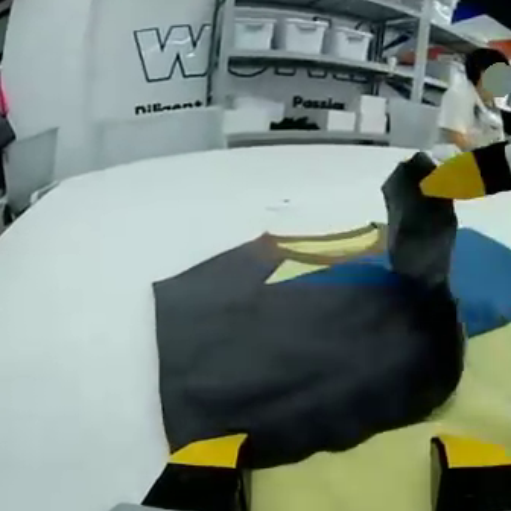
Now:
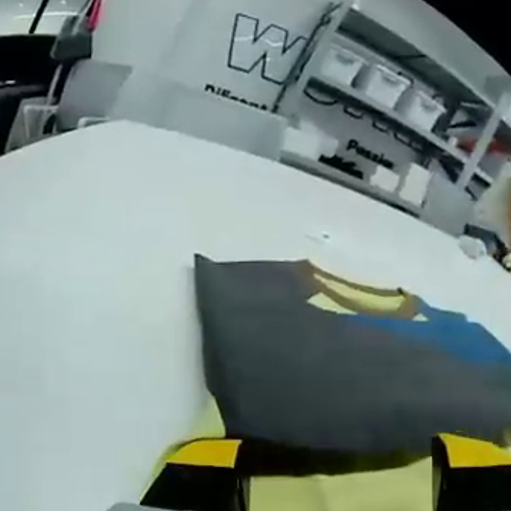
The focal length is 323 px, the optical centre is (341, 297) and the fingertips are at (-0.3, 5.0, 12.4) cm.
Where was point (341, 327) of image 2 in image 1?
[315, 288]
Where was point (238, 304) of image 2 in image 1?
[197, 313]
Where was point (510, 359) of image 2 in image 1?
out of view
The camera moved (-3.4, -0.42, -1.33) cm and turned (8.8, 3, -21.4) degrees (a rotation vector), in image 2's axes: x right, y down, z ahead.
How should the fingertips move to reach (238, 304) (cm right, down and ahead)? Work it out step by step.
Same point in image 1: (197, 313)
Lens distortion: too large to triangulate
Depth: about 19.8 cm
Right of the camera: about -6.6 cm
Down from the camera: about 0.5 cm
Offset = (right, down, depth) - fingertips = (-6.6, 0.5, 19.8) - (-0.3, 5.0, 12.4) = (-6.3, -4.5, 7.4) cm
Is that point where the fingertips would close? no
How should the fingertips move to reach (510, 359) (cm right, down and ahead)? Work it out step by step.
Same point in image 1: out of view, so can't triangulate
Depth: about 30.7 cm
Right of the camera: about 18.0 cm
Down from the camera: about 6.7 cm
Offset = (right, down, depth) - fingertips = (18.0, 6.7, 30.7) - (-0.3, 5.0, 12.4) = (18.3, 1.7, 18.3) cm
Is that point where the fingertips would close? no
